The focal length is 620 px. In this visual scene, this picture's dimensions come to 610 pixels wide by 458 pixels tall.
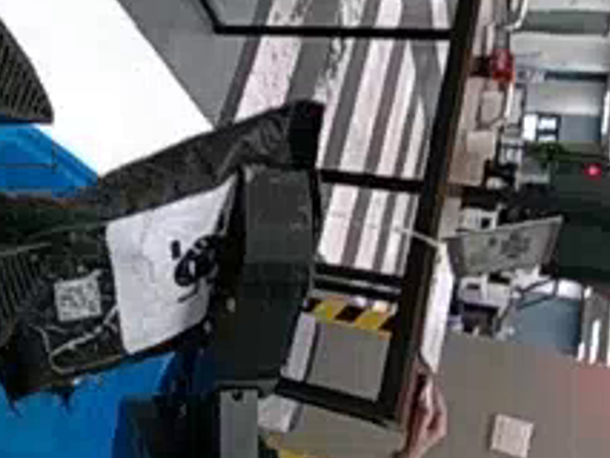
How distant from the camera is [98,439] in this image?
57.1 cm

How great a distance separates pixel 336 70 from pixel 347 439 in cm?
210.6

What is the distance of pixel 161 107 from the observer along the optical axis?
64.7cm

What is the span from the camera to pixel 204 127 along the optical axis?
0.734 meters

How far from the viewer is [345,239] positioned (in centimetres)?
430.8

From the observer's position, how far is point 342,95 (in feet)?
12.440

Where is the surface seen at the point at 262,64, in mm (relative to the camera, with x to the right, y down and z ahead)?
(-191, -719, 2653)

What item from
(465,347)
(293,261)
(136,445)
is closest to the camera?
(293,261)

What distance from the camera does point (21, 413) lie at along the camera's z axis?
0.519 meters

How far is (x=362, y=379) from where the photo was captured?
8.439ft

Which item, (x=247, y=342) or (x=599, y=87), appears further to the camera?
(x=599, y=87)

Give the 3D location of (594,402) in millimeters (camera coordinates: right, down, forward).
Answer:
(1008, 605, 2323)

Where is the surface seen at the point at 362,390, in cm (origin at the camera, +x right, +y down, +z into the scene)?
(21.9, 64.2, 255.7)

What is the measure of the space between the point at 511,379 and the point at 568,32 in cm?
826.3

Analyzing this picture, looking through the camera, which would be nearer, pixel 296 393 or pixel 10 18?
pixel 10 18

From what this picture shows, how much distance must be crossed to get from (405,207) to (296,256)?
221.65 inches

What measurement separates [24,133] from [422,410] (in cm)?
117.4

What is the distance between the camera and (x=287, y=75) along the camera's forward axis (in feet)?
9.664

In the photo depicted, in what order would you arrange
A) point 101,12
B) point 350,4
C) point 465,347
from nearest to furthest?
point 101,12 < point 465,347 < point 350,4

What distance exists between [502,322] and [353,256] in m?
5.763

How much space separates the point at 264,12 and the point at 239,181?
8.468 ft

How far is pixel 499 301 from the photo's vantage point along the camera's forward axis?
951.0 centimetres

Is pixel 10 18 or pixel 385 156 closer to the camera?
pixel 10 18
